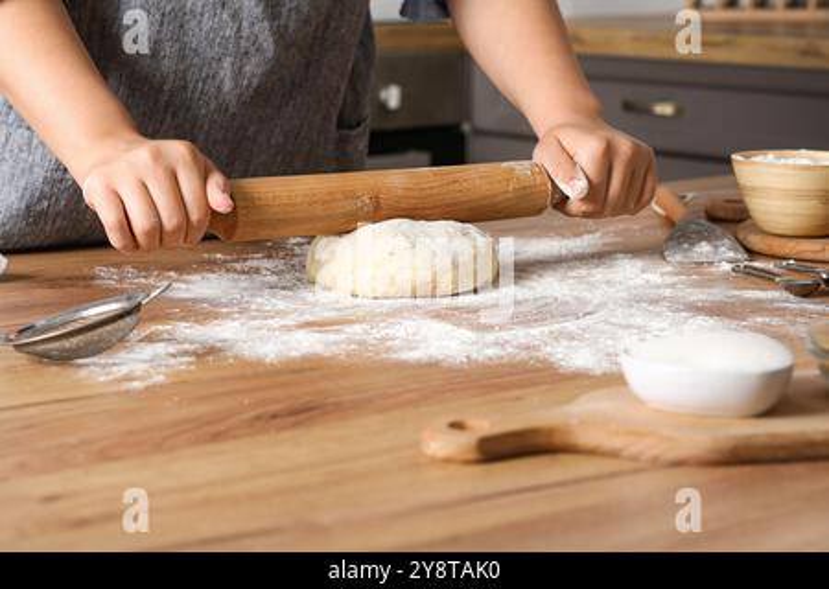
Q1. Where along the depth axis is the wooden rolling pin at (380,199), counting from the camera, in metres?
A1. 1.644

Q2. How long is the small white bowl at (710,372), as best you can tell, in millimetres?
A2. 97

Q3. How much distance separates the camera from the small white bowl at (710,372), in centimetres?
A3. 123.1

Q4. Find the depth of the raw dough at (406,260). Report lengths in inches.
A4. 62.8

